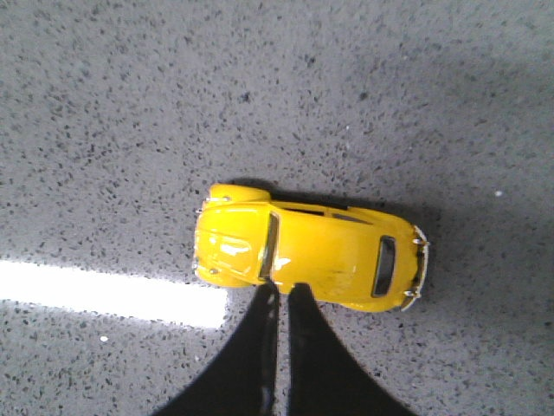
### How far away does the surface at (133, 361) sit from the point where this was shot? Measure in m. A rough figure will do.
about 0.22 metres

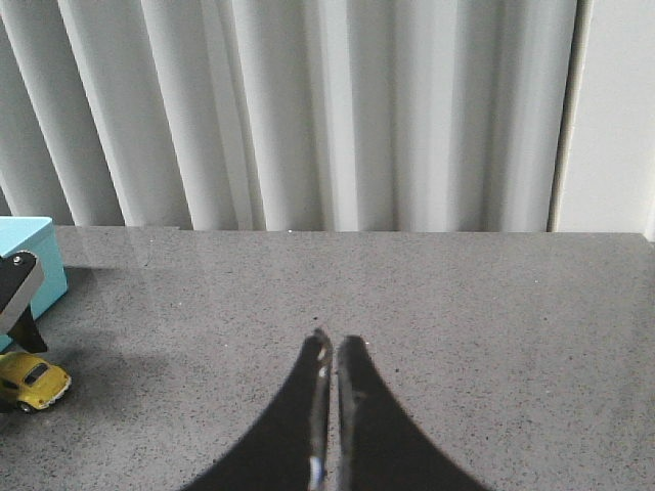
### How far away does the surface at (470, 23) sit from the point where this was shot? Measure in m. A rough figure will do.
about 0.60 metres

